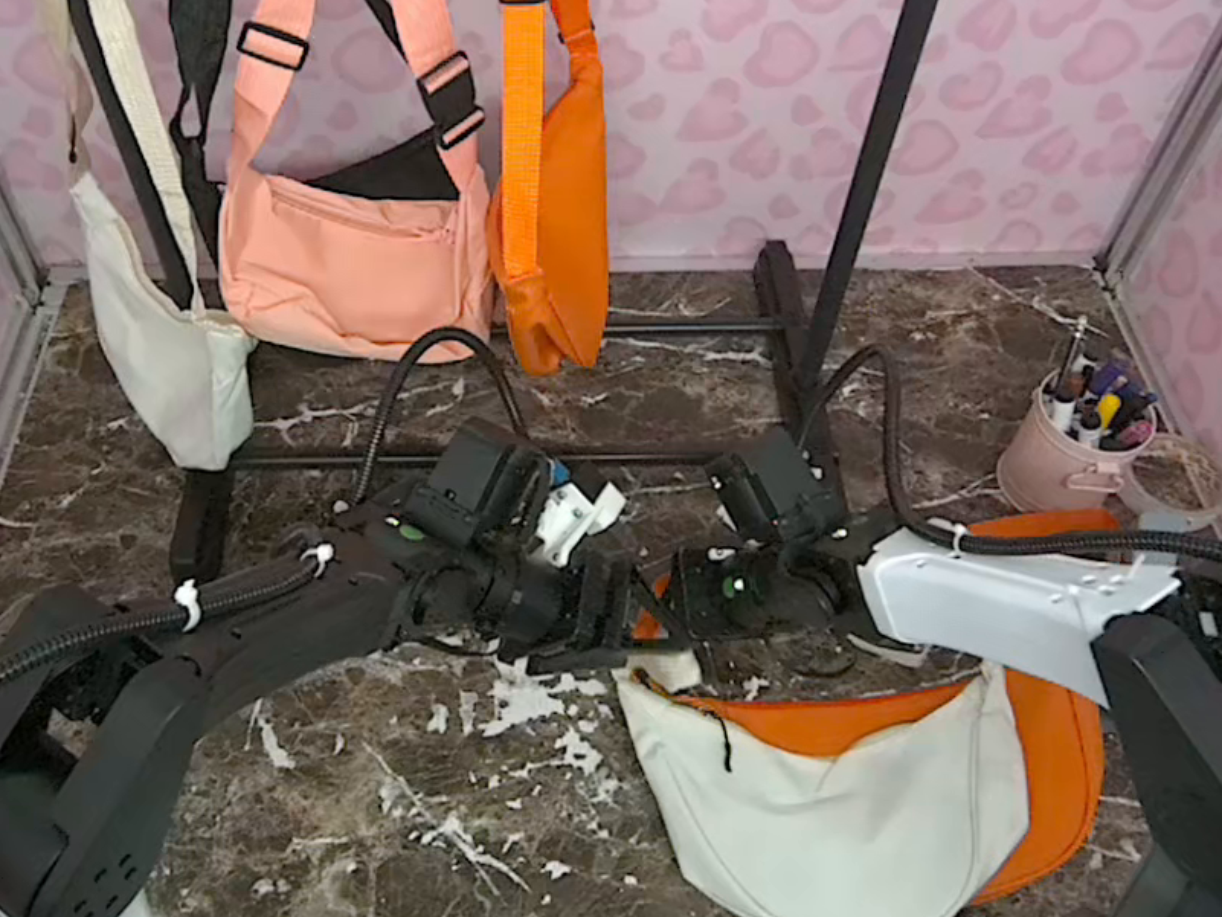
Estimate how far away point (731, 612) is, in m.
0.838
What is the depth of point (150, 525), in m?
1.034
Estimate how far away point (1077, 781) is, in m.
0.836
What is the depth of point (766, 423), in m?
1.101
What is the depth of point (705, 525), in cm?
102.6
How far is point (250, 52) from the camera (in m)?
0.774
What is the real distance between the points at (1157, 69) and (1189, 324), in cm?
26.4
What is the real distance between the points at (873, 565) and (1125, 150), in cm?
72.3
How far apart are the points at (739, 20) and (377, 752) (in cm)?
71.1
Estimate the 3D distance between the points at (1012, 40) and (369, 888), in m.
0.919
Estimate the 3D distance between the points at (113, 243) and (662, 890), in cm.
67.8
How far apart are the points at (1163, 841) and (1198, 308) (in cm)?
79.7
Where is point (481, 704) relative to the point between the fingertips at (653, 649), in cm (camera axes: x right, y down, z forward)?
-12.8, 6.7, 9.2
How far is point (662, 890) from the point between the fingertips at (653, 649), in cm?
17.6
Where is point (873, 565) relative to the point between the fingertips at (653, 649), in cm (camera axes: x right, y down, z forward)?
10.7, -9.0, -16.8
